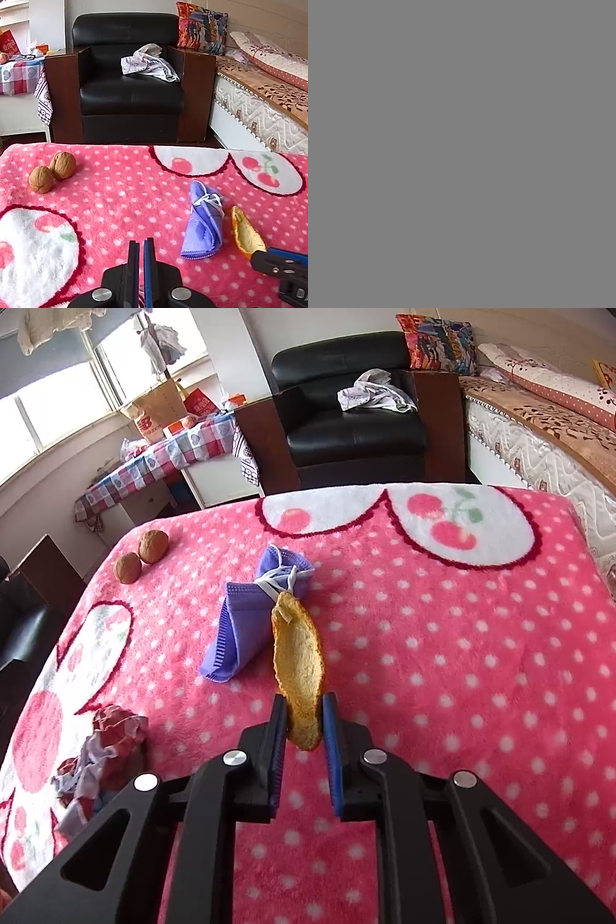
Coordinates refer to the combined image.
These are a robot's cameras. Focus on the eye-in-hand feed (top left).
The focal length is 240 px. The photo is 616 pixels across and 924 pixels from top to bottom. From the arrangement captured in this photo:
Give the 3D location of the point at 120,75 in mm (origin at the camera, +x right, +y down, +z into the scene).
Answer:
(-195, -470, 1385)

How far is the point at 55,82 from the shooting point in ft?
3.771

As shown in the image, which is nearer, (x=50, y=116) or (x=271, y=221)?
(x=271, y=221)

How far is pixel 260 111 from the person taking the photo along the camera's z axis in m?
0.905

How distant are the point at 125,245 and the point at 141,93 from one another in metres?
1.107

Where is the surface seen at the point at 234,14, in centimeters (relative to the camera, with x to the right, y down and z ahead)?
(63.6, -110.7, 160.3)

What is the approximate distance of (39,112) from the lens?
47.35 inches

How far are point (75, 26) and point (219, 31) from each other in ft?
3.295

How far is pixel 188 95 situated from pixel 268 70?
0.478 metres

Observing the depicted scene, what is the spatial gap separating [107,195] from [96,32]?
1.563 m

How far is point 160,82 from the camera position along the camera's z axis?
129.9 cm

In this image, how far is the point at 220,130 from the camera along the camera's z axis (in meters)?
1.313

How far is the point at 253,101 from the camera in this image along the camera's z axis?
952 millimetres

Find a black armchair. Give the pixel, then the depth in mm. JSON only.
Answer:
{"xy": [131, 82], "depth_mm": 1283}

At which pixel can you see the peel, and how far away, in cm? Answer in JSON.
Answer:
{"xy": [245, 235], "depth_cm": 21.7}

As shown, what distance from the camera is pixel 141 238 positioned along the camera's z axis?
22.9 cm

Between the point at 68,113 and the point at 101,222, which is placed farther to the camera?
the point at 68,113

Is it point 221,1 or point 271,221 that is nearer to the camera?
point 271,221

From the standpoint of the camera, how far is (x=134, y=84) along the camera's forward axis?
1264 millimetres
